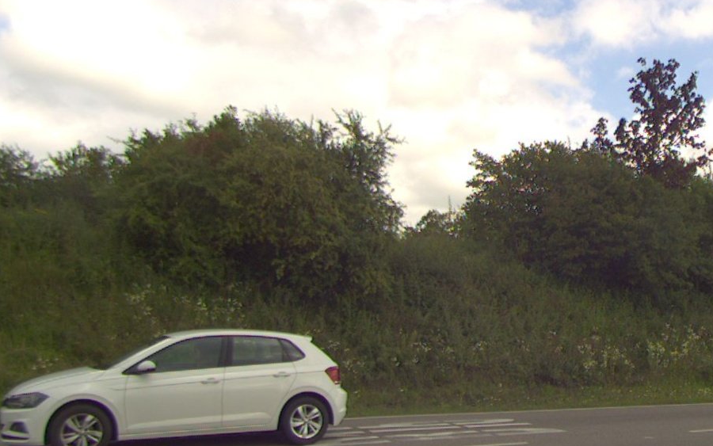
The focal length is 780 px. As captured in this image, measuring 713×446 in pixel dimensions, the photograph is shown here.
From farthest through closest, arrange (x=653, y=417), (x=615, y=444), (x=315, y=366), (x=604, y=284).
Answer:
(x=604, y=284) > (x=653, y=417) > (x=315, y=366) > (x=615, y=444)

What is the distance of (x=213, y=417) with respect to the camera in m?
9.74

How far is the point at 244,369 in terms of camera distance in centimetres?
993

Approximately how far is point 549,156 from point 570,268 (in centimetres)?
358

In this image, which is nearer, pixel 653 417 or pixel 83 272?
pixel 653 417

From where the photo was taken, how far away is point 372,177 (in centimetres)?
2058

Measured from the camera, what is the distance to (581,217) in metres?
22.6

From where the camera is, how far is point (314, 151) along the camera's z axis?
61.7 ft

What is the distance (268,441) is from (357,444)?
116cm

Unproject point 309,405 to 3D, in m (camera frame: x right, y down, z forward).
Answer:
(-0.59, 2.26, 10.14)

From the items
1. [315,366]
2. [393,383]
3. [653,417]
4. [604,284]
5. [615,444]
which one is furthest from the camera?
[604,284]

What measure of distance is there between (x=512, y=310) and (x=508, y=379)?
2.68 metres

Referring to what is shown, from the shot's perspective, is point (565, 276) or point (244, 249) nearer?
point (244, 249)

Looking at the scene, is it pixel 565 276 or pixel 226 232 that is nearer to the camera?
pixel 226 232

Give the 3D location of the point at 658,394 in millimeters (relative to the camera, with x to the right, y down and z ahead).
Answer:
(6676, 3623, 16254)

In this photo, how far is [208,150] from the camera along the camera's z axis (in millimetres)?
19906

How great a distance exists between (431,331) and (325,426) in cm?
868

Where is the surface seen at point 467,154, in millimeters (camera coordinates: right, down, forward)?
(3619, -2167, 25610)

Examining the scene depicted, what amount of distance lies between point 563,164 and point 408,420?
1375 centimetres

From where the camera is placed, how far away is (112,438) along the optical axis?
9.32 metres

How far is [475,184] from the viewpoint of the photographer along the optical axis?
2580 cm

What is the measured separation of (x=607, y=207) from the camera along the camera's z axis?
22.4 metres

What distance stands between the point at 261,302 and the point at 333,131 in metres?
5.00
